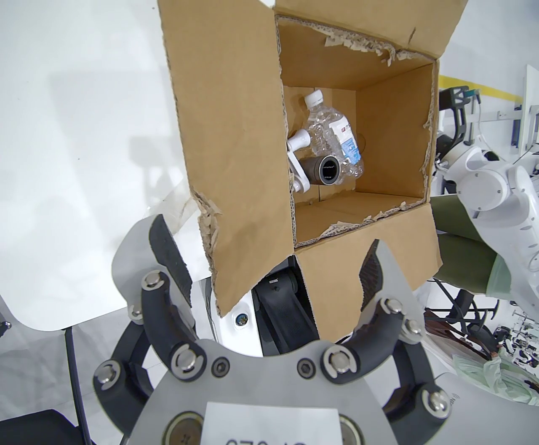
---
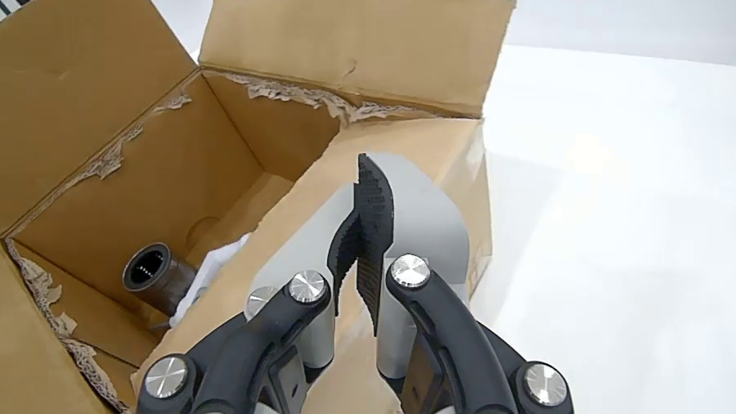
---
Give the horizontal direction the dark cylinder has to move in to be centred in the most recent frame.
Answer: Right
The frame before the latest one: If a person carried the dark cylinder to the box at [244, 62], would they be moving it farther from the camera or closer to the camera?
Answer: Closer
